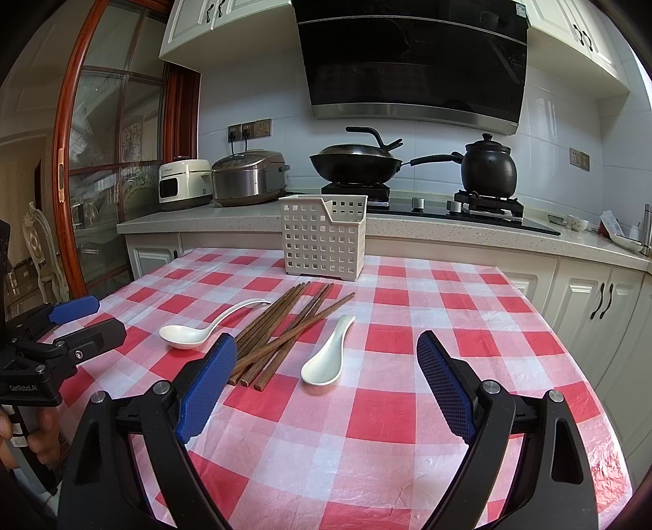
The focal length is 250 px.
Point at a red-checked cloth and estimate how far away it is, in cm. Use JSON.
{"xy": [365, 451], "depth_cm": 15.3}
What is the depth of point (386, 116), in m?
0.912
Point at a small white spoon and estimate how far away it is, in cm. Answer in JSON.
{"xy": [184, 337], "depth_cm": 26.6}
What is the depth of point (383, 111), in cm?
88.3
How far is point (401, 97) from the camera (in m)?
0.799
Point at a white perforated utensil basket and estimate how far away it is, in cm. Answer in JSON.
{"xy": [322, 227], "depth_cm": 43.6}
